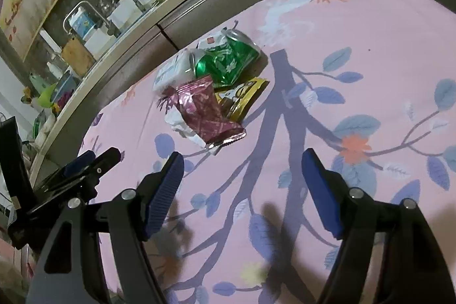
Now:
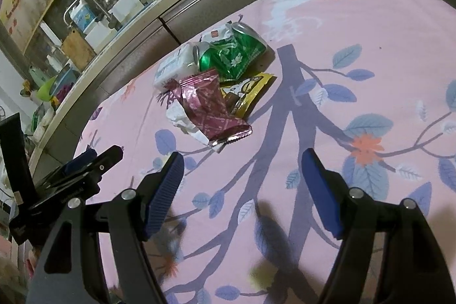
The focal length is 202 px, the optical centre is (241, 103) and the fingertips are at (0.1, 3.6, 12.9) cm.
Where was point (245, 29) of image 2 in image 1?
[239, 36]
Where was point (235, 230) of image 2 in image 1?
[230, 228]
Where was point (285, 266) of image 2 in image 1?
[278, 262]
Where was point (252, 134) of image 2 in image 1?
[246, 137]
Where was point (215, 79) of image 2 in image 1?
[210, 85]
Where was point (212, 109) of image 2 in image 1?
[207, 114]
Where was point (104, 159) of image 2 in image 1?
[102, 162]
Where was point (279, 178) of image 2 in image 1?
[271, 178]
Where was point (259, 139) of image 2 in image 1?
[252, 141]
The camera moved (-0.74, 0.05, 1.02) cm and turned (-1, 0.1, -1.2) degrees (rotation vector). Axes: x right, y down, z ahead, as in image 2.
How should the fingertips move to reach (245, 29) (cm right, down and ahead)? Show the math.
Match in image 1: (239, 36)
Lens distortion: small
Corrected for the turn = (239, 36) rotated by (1, -0.1, 1.2) degrees = (240, 32)
Disparity in x = 240 - 245 = -5 px, too small to triangulate
Depth ≈ 25.4 cm
Right of the camera ≈ 0.5 cm
Down from the camera ≈ -9.8 cm
From the fingertips = (right, down, depth) - fingertips = (0.5, -9.8, 25.4) - (0.1, 3.6, 12.9) = (0.4, -13.4, 12.5) cm
Between the fingers? no
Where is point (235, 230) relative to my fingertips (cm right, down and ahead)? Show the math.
Match in image 1: (230, 228)
Lens distortion: too large to triangulate
Depth ≈ 15.6 cm
Right of the camera ≈ -0.6 cm
Down from the camera ≈ 11.4 cm
From the fingertips = (right, down, depth) - fingertips = (-0.6, 11.4, 15.6) - (0.1, 3.6, 12.9) = (-0.7, 7.8, 2.7) cm
Between the fingers? no
